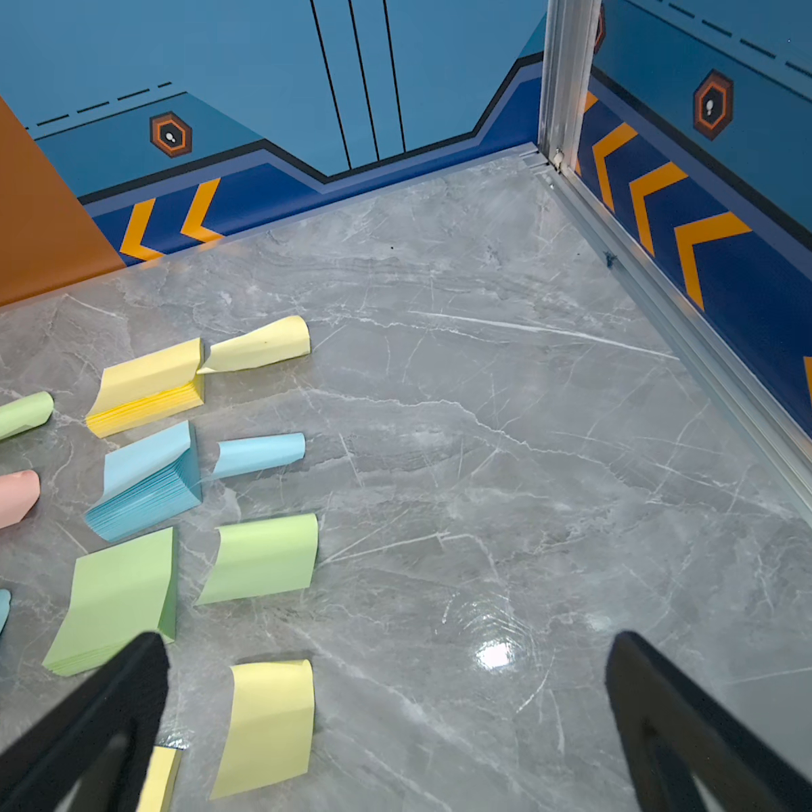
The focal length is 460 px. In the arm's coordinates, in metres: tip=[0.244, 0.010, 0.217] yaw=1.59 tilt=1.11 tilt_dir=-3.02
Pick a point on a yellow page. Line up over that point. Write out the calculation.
Yellow page: at (267, 726)
Where the gripper would land: (456, 721)
Offset right in the picture ≈ -0.113 m
Offset up in the picture ≈ -0.003 m
Picture right, in the arm's axes = (cos(yaw), sin(yaw)) = (cos(1.59), sin(1.59)) = (-0.019, 1.000)
Picture up, in the arm's axes = (-sin(yaw), cos(yaw)) = (-1.000, -0.019)
Move = offset right × picture right + offset up × picture up = -0.113 × (-0.019, 1.000) + (-0.003) × (-1.000, -0.019) = (0.005, -0.113) m
Goal = tip + move = (0.244, 0.010) + (0.005, -0.113) = (0.249, -0.103) m
Length of the move = √(0.005² + (-0.113)²) = 0.113 m
Lined up before the move (within 0.02 m)? 0.113 ≥ 0.02, so no
